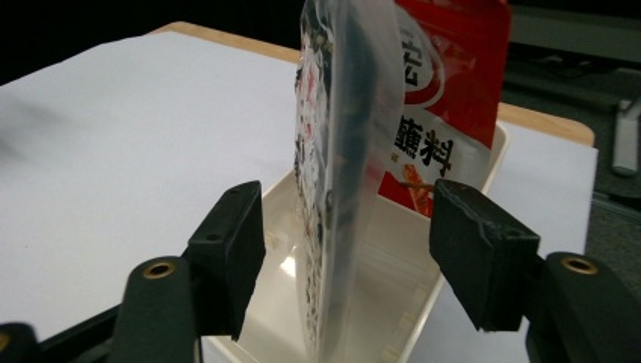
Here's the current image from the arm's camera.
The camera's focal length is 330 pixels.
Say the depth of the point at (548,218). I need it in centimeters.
approx. 29.5 cm
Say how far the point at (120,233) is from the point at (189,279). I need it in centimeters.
approx. 28.9 cm
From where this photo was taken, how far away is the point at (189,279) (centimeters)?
approx. 6.4 cm
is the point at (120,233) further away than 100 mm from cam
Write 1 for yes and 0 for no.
1
